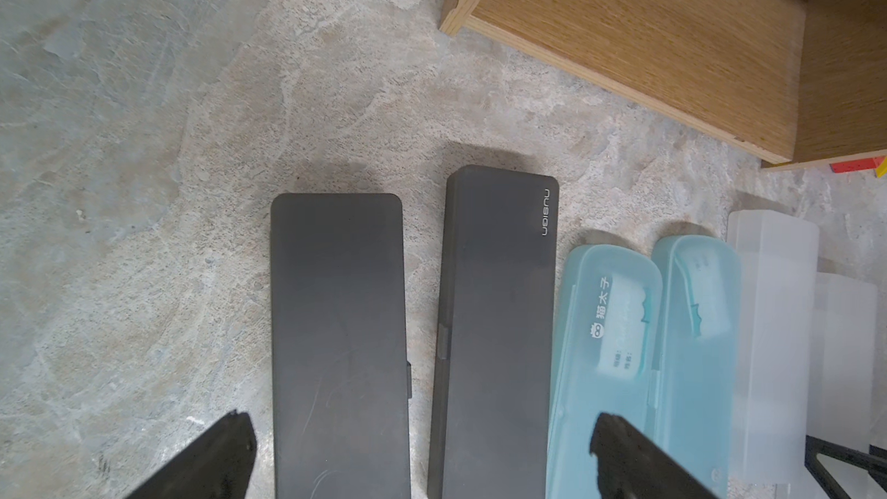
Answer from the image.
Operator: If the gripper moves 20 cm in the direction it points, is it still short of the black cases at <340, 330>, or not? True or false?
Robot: False
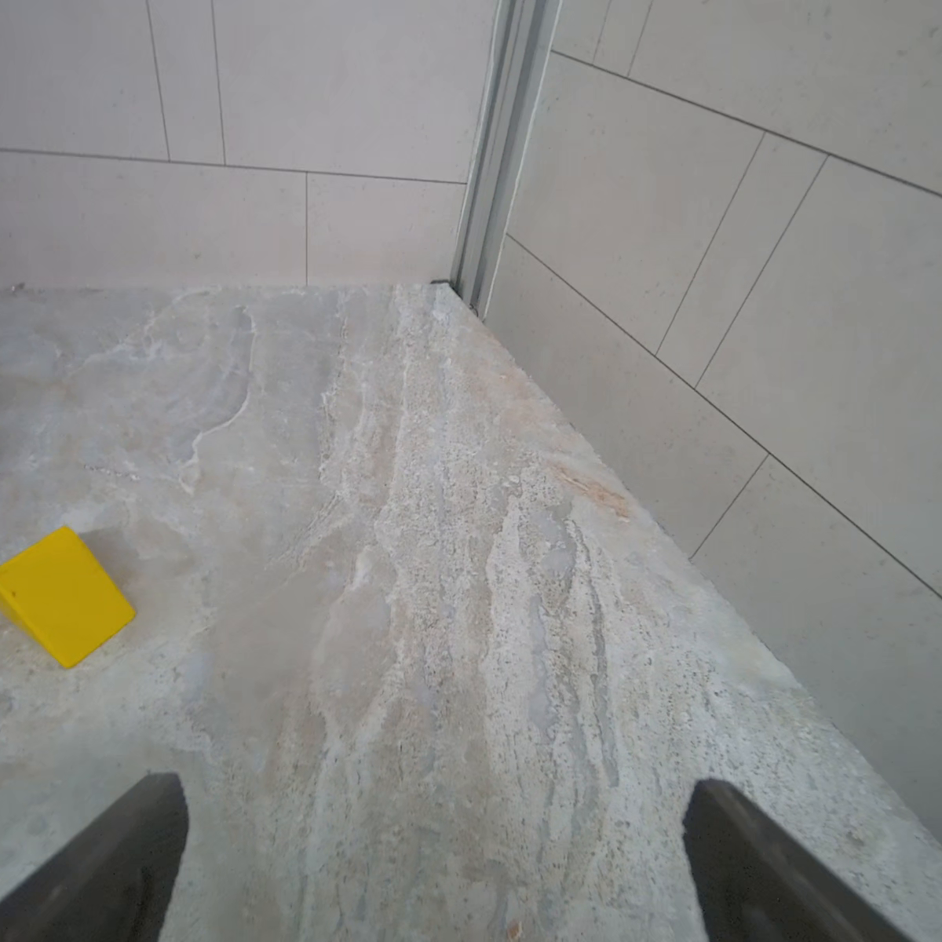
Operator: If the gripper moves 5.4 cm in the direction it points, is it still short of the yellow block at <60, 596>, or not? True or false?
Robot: True
